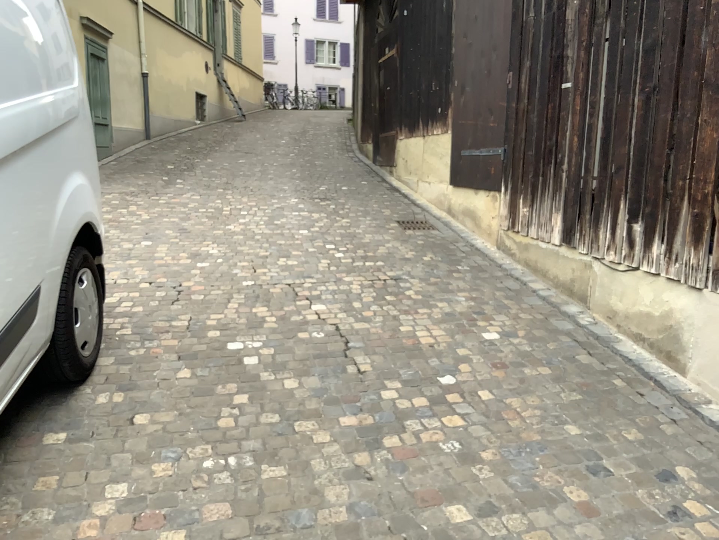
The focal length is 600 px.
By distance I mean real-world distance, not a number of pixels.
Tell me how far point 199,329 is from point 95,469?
1440mm

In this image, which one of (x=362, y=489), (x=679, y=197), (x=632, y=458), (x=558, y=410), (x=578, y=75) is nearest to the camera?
(x=362, y=489)

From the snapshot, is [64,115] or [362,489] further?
[64,115]

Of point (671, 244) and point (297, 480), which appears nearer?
point (297, 480)

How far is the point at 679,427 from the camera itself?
9.12ft

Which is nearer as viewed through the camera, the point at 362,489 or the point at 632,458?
the point at 362,489

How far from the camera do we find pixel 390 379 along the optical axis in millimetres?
3172

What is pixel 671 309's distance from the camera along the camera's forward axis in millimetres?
3264

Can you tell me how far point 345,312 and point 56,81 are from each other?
2.20 meters

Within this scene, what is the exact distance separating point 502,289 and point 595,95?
1.53m

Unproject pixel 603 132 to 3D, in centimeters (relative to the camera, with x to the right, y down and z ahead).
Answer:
(160, -88, 385)

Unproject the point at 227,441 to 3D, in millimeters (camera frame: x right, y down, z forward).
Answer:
(-539, 731, 2570)

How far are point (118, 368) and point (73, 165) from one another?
1.08 meters

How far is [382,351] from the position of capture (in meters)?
3.51

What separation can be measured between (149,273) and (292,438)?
8.42 feet

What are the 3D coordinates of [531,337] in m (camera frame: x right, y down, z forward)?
(1.11, 0.42, 3.75)

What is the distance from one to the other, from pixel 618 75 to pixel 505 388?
2.07 meters

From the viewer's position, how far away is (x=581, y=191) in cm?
414

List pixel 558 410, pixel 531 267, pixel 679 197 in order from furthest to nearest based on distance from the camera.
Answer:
1. pixel 531 267
2. pixel 679 197
3. pixel 558 410

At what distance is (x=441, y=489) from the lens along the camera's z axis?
7.53 feet

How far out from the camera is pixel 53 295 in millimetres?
2484

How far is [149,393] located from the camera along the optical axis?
2930mm

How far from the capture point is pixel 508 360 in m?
3.43
